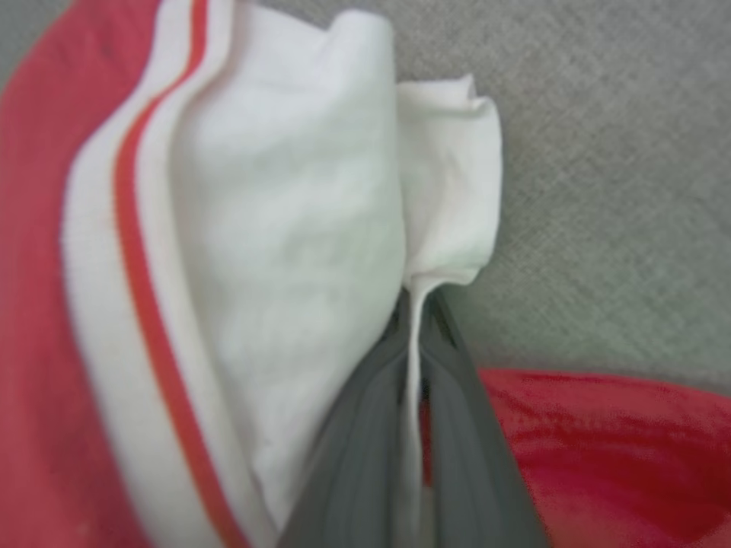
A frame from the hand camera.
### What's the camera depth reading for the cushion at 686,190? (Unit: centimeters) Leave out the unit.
7.6

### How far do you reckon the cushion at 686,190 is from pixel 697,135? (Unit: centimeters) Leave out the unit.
1.3

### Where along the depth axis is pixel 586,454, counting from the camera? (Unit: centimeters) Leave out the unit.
8.5

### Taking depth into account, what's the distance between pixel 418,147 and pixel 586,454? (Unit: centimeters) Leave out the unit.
8.6

